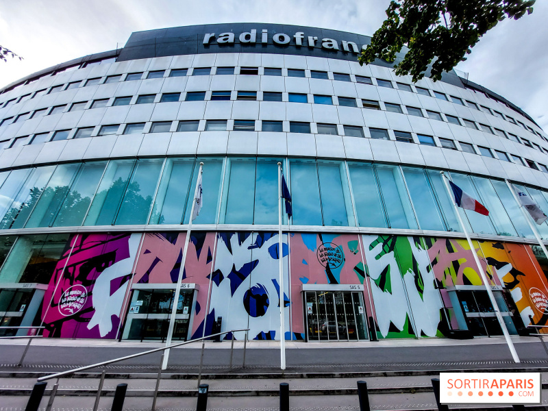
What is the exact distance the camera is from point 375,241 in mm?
15125

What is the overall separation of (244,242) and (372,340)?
29.6ft

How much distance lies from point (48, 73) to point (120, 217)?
27.3m

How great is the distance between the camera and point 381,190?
1728cm

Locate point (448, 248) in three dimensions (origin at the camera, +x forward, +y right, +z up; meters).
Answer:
(15.66, 12.01, -3.00)

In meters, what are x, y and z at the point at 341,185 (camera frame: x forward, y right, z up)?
(17.19, 5.10, 1.53)

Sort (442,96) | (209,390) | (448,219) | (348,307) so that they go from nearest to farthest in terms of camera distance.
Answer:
(209,390)
(348,307)
(448,219)
(442,96)

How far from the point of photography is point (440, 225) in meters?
16.6

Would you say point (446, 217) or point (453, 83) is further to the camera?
point (453, 83)

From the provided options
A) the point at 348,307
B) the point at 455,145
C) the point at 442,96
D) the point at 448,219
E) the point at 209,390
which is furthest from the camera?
the point at 442,96

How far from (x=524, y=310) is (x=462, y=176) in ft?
33.7

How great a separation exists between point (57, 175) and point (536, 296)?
35.8m

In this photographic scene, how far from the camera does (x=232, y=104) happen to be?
19.6m

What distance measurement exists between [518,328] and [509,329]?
0.49 meters

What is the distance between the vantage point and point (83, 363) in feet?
22.8

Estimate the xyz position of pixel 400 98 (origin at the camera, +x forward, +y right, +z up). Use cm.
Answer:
(2209, 1228, 1041)

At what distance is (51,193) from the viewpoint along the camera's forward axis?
17.0 metres

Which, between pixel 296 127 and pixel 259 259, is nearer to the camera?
pixel 259 259

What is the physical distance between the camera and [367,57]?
8.55 metres

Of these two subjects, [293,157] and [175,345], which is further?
[293,157]

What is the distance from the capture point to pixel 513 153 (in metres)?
22.7

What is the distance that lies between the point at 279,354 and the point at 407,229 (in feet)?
40.6

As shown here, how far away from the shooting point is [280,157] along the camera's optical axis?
1750 cm
